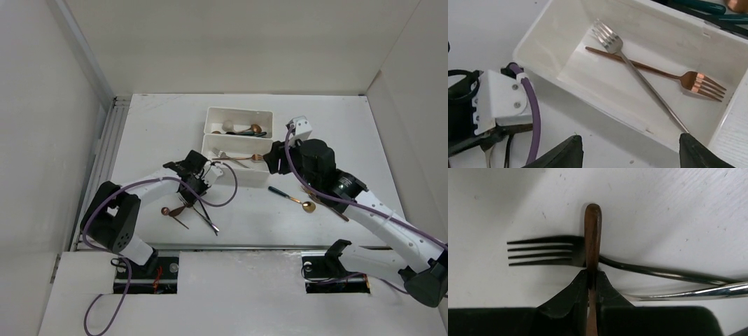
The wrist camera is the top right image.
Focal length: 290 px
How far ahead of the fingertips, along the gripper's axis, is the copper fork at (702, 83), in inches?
In the pointing direction, the distance still to close between the jaws and the copper fork at (702, 83) is 7.5 inches.
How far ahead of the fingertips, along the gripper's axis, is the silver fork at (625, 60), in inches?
In the pointing direction, the distance still to close between the jaws and the silver fork at (625, 60) is 9.3 inches.
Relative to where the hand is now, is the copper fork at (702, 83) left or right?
From the hand's current position, the copper fork at (702, 83) is to the right.
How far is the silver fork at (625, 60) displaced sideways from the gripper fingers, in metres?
The side offset from the fingertips to the silver fork at (625, 60) works out to 0.016 metres to the left.
